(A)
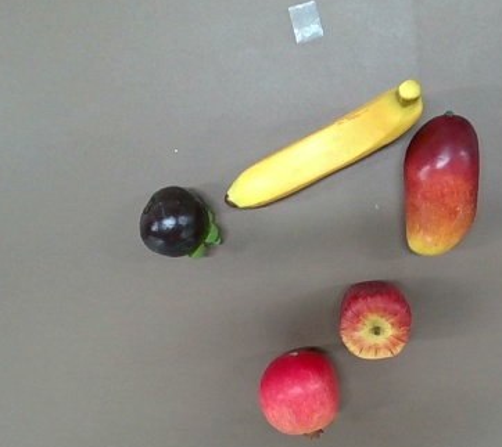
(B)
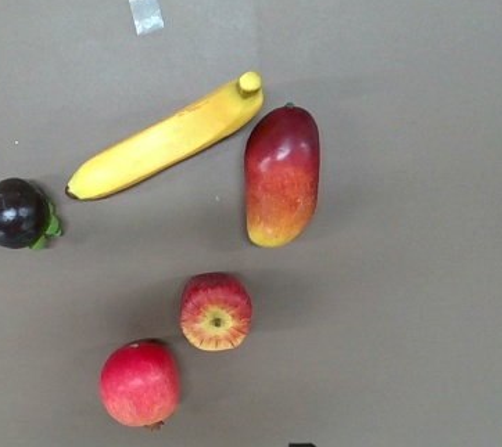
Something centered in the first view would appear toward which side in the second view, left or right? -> left
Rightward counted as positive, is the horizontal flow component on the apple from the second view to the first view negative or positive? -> positive
